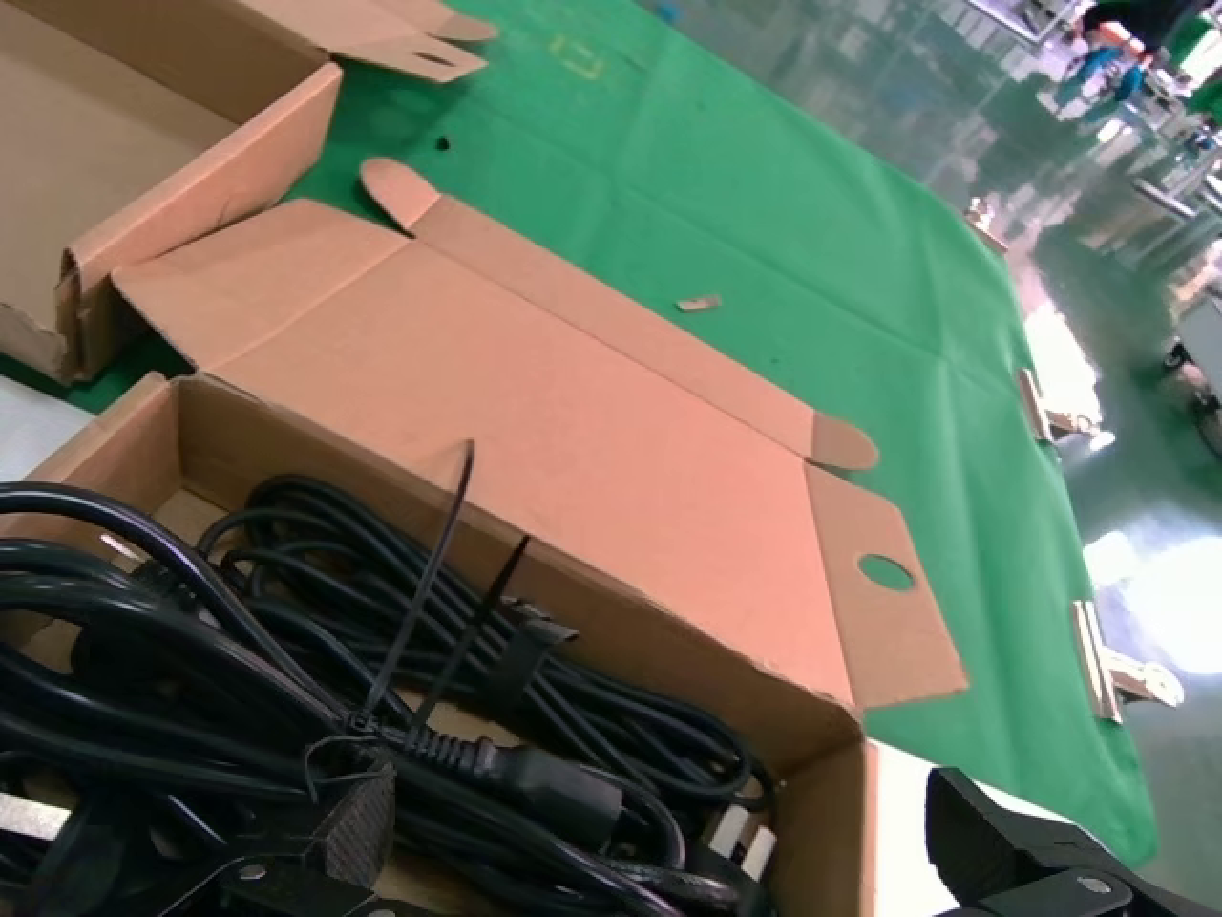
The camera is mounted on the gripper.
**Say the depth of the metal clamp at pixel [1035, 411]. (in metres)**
0.57 metres

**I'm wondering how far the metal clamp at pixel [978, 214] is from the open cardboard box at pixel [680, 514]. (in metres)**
0.64 metres

